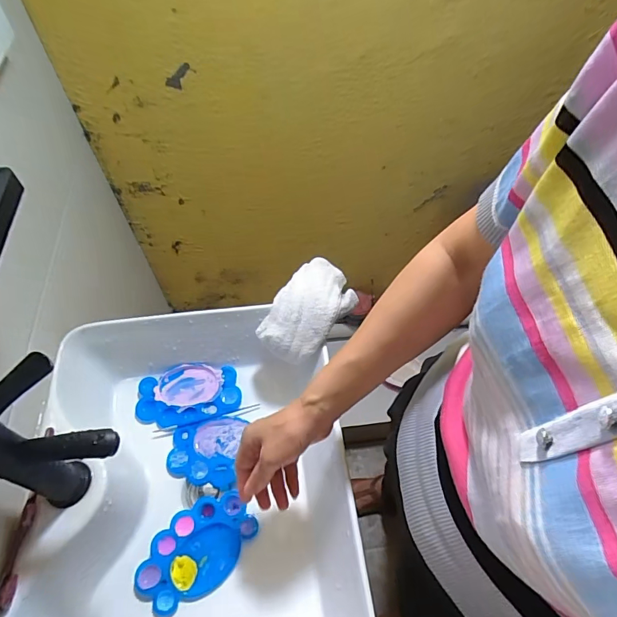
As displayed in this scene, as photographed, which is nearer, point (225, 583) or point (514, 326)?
point (514, 326)

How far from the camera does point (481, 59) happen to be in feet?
2.582

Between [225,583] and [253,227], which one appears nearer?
[225,583]

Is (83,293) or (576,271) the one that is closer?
(576,271)

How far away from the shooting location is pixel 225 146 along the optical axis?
833 millimetres

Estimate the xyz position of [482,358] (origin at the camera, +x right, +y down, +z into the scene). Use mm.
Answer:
(124, 36, 301)

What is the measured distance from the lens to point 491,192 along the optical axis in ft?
1.161

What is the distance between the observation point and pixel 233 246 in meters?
1.075

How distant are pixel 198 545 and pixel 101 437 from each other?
0.242m

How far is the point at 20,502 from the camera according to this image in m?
0.454

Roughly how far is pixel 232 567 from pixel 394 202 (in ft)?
2.699

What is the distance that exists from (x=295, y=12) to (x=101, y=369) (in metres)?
0.641

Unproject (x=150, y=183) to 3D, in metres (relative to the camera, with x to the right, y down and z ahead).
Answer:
(-0.328, -0.260, 0.881)

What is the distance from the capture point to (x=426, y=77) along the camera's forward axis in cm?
78.5

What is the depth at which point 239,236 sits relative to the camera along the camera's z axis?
105.2 cm

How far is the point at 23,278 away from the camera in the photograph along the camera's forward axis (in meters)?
0.882

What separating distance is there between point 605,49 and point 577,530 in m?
0.257

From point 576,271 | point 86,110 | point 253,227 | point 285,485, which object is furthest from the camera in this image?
point 253,227

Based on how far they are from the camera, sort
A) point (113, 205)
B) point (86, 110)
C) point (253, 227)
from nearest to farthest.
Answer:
1. point (86, 110)
2. point (113, 205)
3. point (253, 227)

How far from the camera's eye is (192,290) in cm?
118.7

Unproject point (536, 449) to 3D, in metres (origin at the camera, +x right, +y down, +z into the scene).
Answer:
(0.135, 0.084, 0.251)

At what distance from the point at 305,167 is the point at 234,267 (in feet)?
1.162

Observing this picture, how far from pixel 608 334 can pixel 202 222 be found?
35.35 inches
